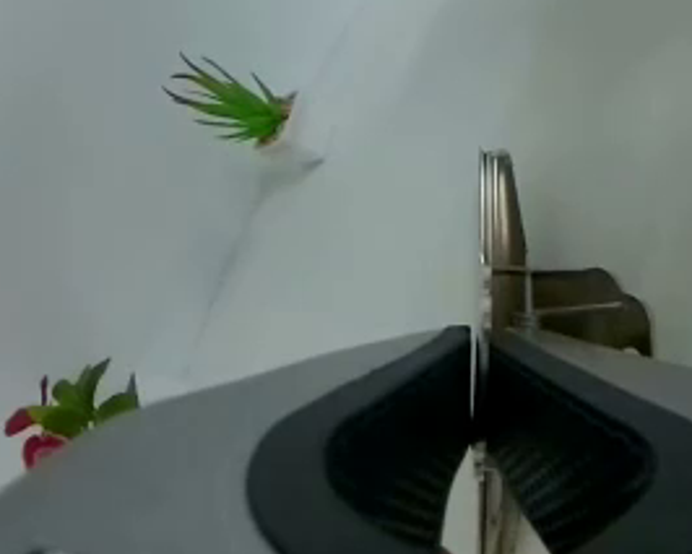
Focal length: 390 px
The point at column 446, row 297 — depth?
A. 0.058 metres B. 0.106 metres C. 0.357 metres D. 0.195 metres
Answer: D
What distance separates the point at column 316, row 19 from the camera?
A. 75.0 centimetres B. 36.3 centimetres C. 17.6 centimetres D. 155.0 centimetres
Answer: B
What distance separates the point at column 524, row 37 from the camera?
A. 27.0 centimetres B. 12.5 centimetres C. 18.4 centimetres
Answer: C
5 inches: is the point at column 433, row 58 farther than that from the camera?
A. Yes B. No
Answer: A
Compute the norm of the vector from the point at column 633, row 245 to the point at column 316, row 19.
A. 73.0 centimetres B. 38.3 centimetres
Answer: B
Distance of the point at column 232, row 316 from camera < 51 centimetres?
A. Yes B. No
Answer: A
